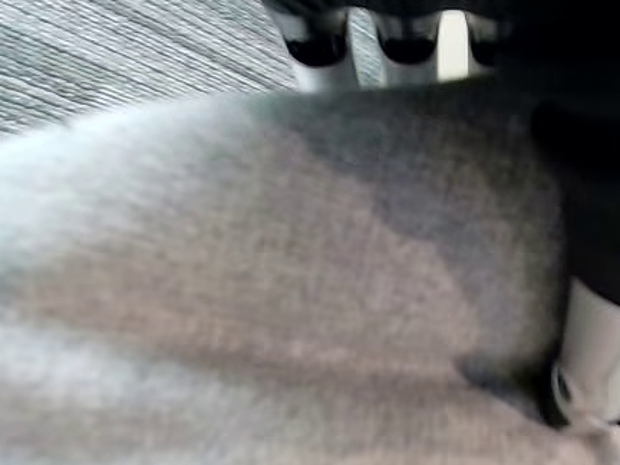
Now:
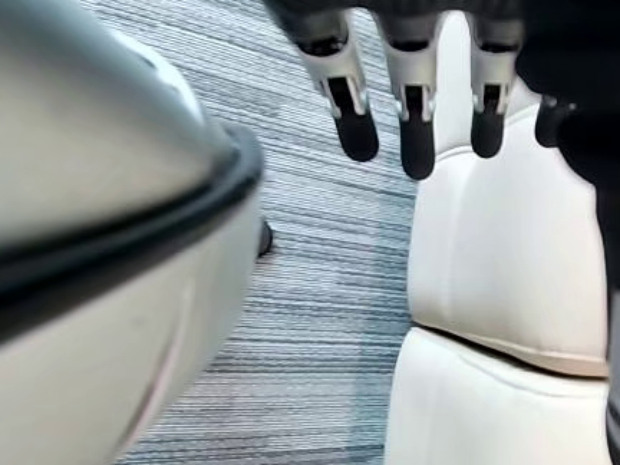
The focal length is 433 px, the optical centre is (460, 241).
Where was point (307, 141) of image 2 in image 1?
hidden
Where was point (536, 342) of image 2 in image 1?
out of view
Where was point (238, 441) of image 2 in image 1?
out of view
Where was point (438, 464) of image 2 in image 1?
out of view
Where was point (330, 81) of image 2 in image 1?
moved
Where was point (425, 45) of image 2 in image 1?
on the gripper
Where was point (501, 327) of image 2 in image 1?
out of view
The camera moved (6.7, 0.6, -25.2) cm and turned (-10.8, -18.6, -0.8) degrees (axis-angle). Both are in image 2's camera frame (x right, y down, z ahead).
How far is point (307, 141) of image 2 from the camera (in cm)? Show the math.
Match in image 1: hidden, so can't triangulate
Depth by eye ≈ 60.2 cm
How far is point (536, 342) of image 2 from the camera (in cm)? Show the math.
Match in image 1: out of view, so can't triangulate
Depth by eye ≈ 32.1 cm
